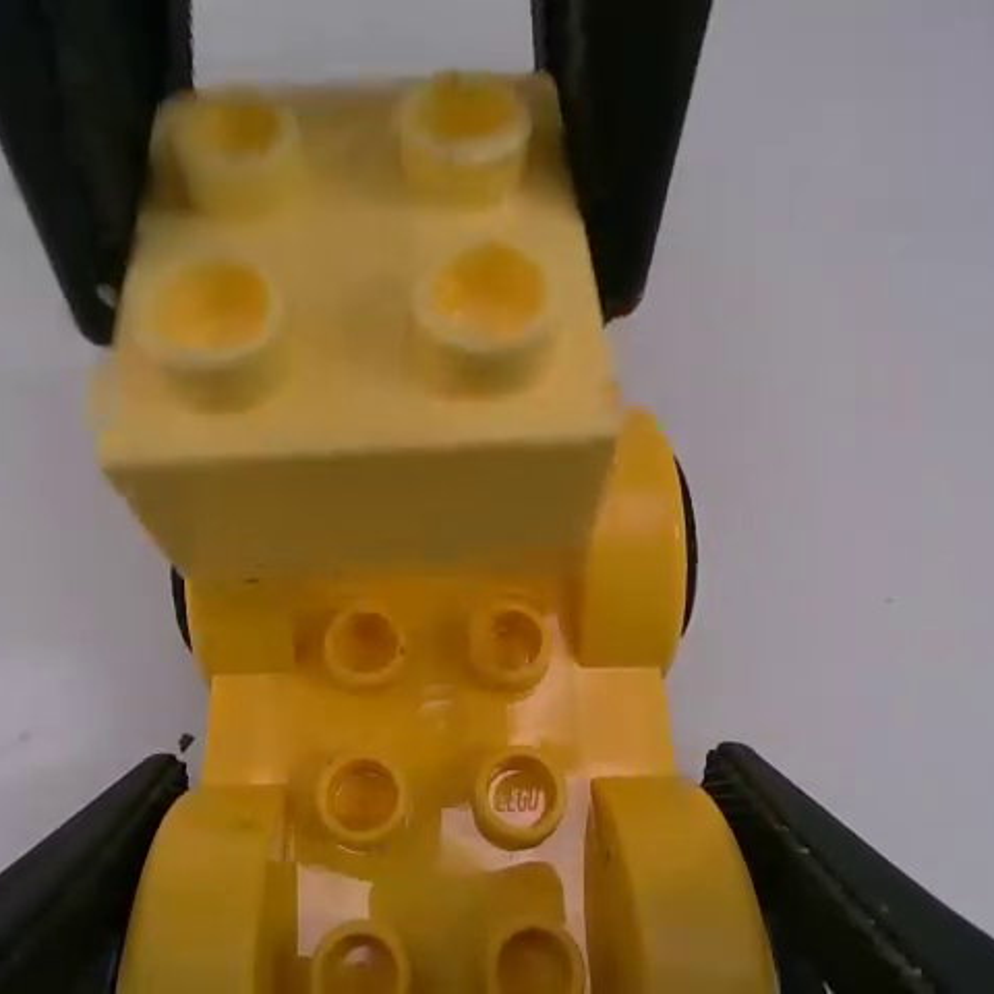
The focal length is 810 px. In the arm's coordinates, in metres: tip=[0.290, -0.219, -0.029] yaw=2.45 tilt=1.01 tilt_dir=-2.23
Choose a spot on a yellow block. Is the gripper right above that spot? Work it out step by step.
Yellow block: at (357, 377)
Spot straight below the gripper: (446, 798)
Offset right in the picture ≈ -0.003 m
Offset up in the picture ≈ 0.016 m
Picture right, in the arm's axes = (cos(yaw), sin(yaw)) = (cos(2.45), sin(2.45)) = (-0.770, 0.638)
Picture up, in the arm's axes = (-sin(yaw), cos(yaw)) = (-0.638, -0.770)
Move = offset right × picture right + offset up × picture up = -0.003 × (-0.770, 0.638) + 0.016 × (-0.638, -0.770) = (-0.008, -0.014) m
Target = tip + move = (0.290, -0.219) + (-0.008, -0.014) = (0.282, -0.233) m
Distance to move = √((-0.008)² + (-0.014)²) = 0.016 m
Lined up (within 0.02 m)? 0.016 < 0.02, so yes
